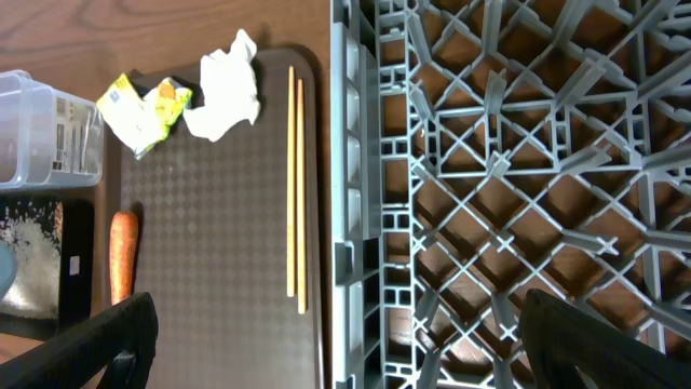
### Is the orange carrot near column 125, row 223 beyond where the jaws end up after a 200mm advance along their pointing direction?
Yes.

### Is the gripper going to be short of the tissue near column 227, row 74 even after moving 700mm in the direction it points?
No.

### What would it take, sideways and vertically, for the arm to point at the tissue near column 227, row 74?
Left 125mm, up 32mm.

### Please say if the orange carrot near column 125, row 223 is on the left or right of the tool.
Left.

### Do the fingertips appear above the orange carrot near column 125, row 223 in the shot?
No.

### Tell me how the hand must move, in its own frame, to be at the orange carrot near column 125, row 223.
Left 263mm, down 136mm, forward 292mm.

